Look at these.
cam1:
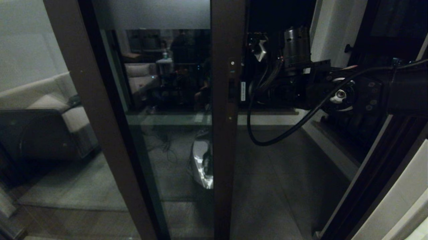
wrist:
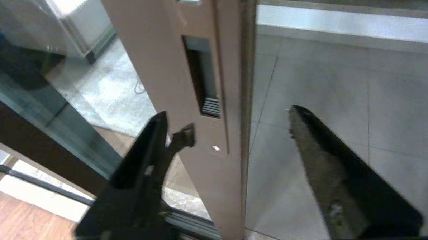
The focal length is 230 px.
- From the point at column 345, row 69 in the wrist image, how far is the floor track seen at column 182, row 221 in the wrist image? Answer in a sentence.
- The straight-line distance between the point at column 345, row 69 in the wrist image and the floor track seen at column 182, row 221 in the wrist image is 150 centimetres.
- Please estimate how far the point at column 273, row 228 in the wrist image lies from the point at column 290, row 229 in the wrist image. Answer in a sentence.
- From the point at column 273, row 228 in the wrist image to the point at column 290, row 229 in the wrist image it is 8 centimetres.
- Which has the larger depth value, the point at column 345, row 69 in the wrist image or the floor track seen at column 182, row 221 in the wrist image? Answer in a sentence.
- Of the point at column 345, row 69 in the wrist image and the floor track seen at column 182, row 221 in the wrist image, the more remote from the camera is the point at column 345, row 69 in the wrist image.
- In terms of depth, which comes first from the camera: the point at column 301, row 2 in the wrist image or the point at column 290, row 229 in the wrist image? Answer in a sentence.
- Of the point at column 301, row 2 in the wrist image and the point at column 290, row 229 in the wrist image, the camera is closer to the point at column 290, row 229 in the wrist image.
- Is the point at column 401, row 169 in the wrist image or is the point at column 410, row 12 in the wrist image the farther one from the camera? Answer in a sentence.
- Ranking the point at column 401, row 169 in the wrist image and the point at column 410, row 12 in the wrist image by depth, the farther comes out as the point at column 410, row 12 in the wrist image.
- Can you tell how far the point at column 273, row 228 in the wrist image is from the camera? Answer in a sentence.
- The camera depth at the point at column 273, row 228 in the wrist image is 111 centimetres.
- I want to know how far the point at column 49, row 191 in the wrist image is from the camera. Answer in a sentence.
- The point at column 49, row 191 in the wrist image sits 135 centimetres from the camera.
